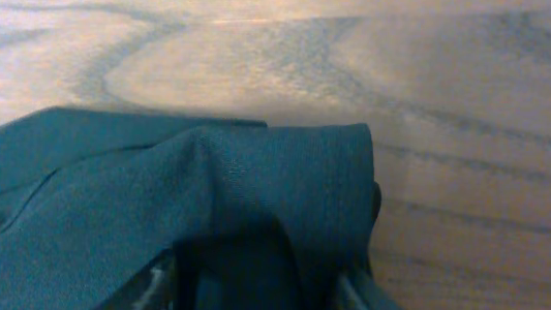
(1) distance camera pixel <475, 141>
Solution: Pixel <475, 141> sits about 115 millimeters away.
(2) distance camera pixel <486, 105>
Solution: Pixel <486, 105> sits about 119 millimeters away.
(3) distance camera pixel <220, 191>
Solution: Pixel <220, 191> sits about 104 millimeters away.
